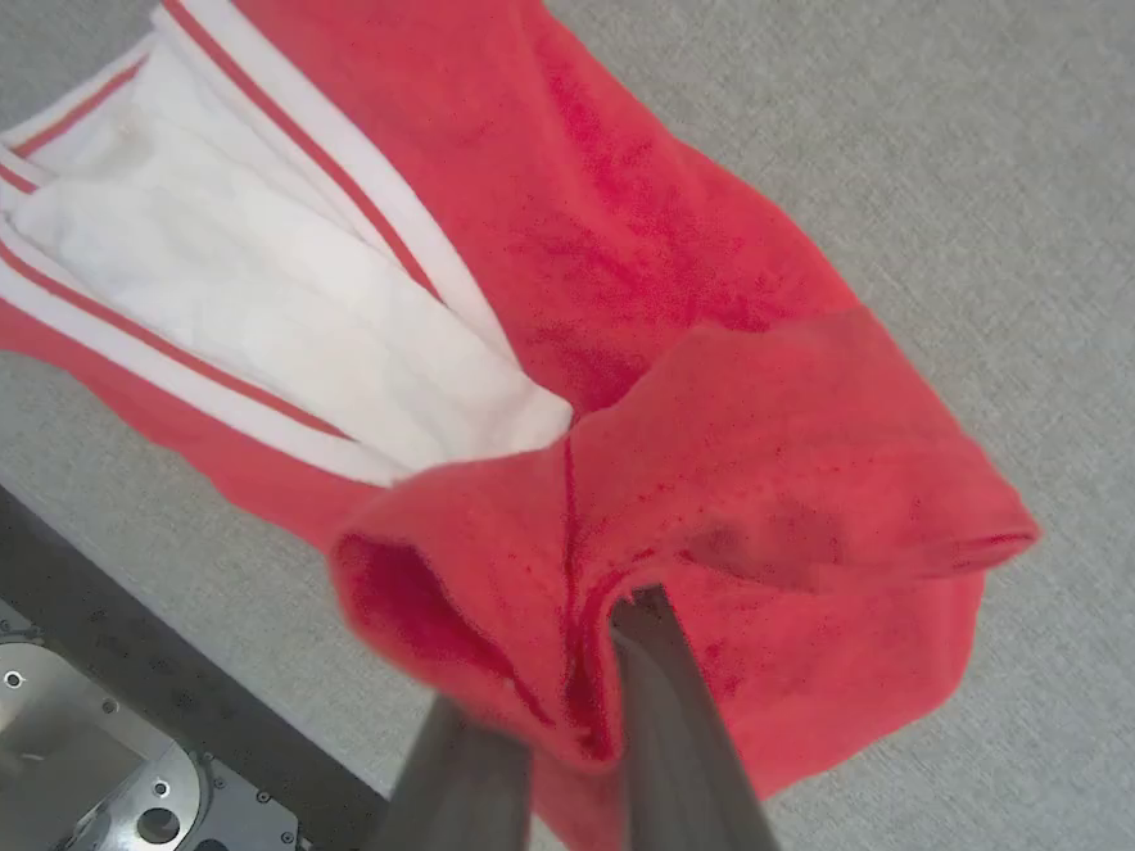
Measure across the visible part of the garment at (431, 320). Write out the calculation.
True span: about 26.6 cm
Edge pixels: (125, 56), (901, 725)
Span in the image = sqrt((901 - 125)^2 + (725 - 56)^2) = 1025 px
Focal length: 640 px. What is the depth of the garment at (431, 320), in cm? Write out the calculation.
Depth = focal length * true span / span in the image = 640 * 26.6 / 1025 = 16.6 cm
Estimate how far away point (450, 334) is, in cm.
16.5
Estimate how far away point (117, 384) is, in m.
0.172
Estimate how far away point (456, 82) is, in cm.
15.5
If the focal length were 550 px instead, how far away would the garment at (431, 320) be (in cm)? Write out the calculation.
Depth = focal length * true span / span in the image = 550 * 26.6 / 1025 = 14.3 cm
